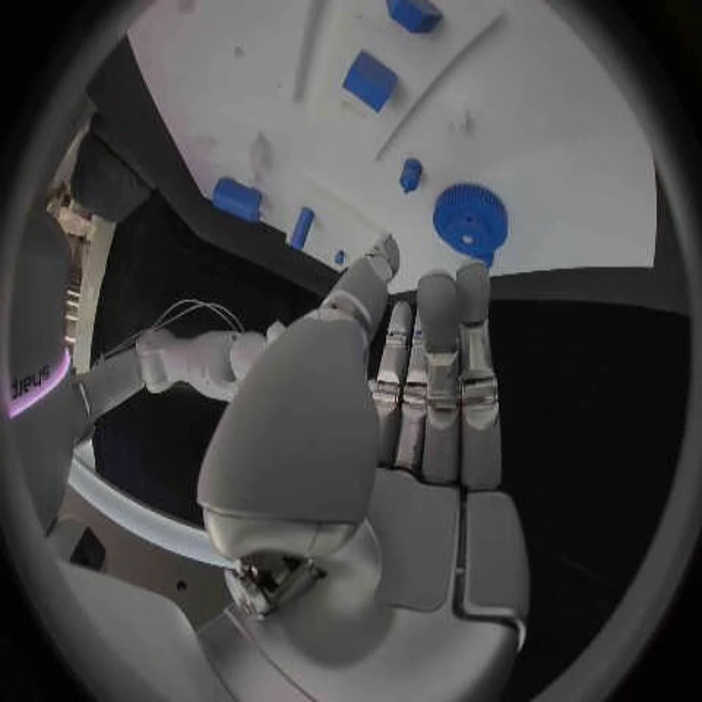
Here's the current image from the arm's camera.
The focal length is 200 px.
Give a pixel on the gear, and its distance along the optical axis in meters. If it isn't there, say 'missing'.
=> (470, 218), 0.115 m
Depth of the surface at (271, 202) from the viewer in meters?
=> 0.223
